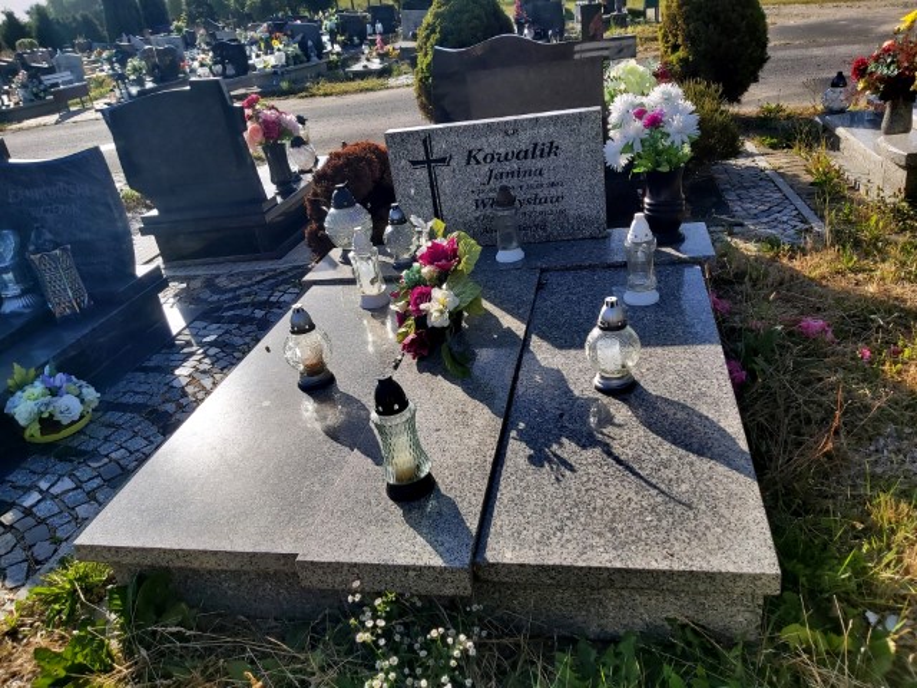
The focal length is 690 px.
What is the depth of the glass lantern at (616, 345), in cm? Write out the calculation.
Edges: (604, 298), (628, 389)
True size ≈ 25.0 cm
Size in the image = √((628 − 604)² + (389 − 298)²) = 94 px
Depth = focal length × true size ÷ size in the image = 690 × 25.0 ÷ 94 = 183.5 cm
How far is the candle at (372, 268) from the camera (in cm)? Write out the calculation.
Edges: (357, 227), (376, 310)
True size ≈ 32.2 cm
Size in the image = √((376 − 357)² + (310 − 227)²) = 85 px
Depth = focal length × true size ÷ size in the image = 690 × 32.2 ÷ 85 = 261.4 cm
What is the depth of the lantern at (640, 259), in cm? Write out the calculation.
Edges: (641, 212), (640, 306)
True size ≈ 30.1 cm
Size in the image = √((641 − 640)² + (306 − 212)²) = 94 px
Depth = focal length × true size ÷ size in the image = 690 × 30.1 ÷ 94 = 220.9 cm
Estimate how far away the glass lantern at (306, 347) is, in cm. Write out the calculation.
Edges: (299, 303), (313, 391)
True size ≈ 27.5 cm
Size in the image = √((313 − 299)² + (391 − 303)²) = 89 px
Depth = focal length × true size ÷ size in the image = 690 × 27.5 ÷ 89 = 213.2 cm
